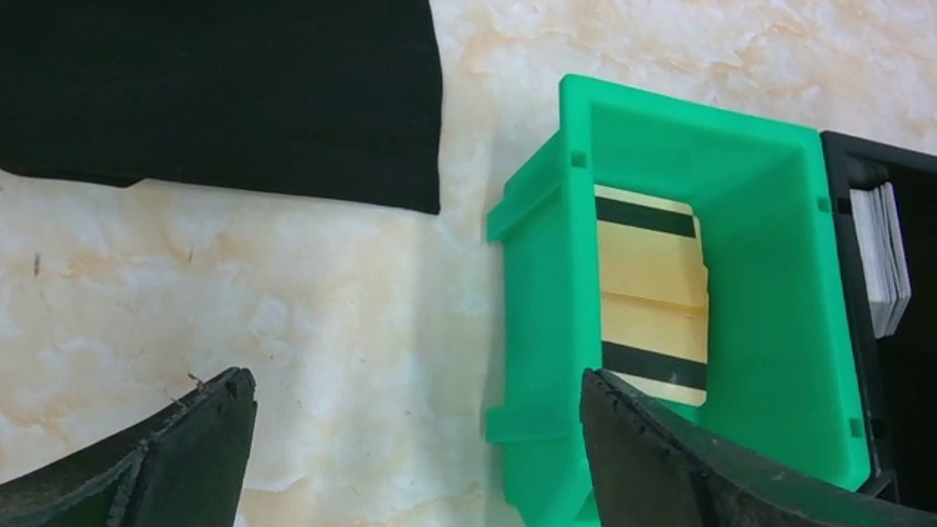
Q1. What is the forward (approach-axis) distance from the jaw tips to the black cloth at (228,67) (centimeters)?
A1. About 17.1 cm, forward only.

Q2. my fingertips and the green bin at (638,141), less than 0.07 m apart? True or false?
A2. False.

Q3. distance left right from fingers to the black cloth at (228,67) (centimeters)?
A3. About 8.1 cm to the left.

